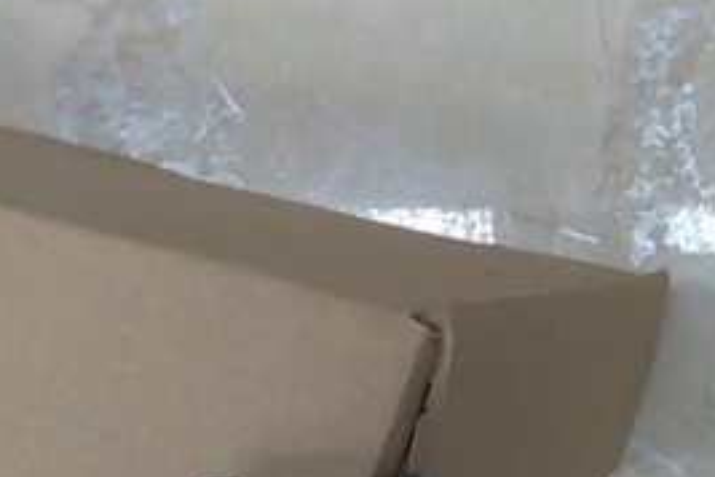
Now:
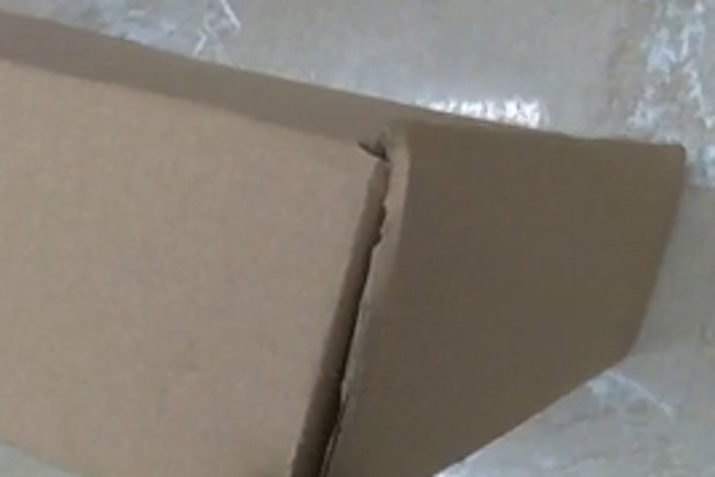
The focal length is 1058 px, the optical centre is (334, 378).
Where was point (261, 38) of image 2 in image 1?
[262, 125]
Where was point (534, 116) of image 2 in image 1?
[533, 192]
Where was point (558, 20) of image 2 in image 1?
[553, 101]
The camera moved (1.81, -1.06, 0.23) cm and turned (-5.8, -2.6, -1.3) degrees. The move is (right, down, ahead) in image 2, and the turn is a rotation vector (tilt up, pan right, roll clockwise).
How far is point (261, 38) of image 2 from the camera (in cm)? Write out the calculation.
In image 1: (262, 125)
Lens distortion: small
With the camera's turn undone = (262, 125) rotated by (5.8, 2.6, 1.3) degrees = (316, 8)
Parallax in x = 316 - 261 = 55 px
Pixels from centre = 316 - 334 = -18 px
Depth = (focal length * move right - pixels from centre * move ahead) / parallax = (1058 * 1.81 - (-18) * 0.23) / 55 = (1914.98 - (-4.14)) / 55 = 1919.12 / 55 = 34.9 cm
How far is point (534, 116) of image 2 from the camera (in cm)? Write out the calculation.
In image 1: (533, 192)
Lens distortion: small
With the camera's turn undone = (533, 192) rotated by (5.8, 2.6, 1.3) degrees = (594, 82)
Parallax in x = 594 - 534 = 60 px
Pixels from centre = 594 - 334 = 260 px
Depth = (focal length * move right - pixels from centre * move ahead) / parallax = (1058 * 1.81 - 260 * 0.23) / 60 = (1914.98 - 59.8) / 60 = 1855.18 / 60 = 30.9 cm
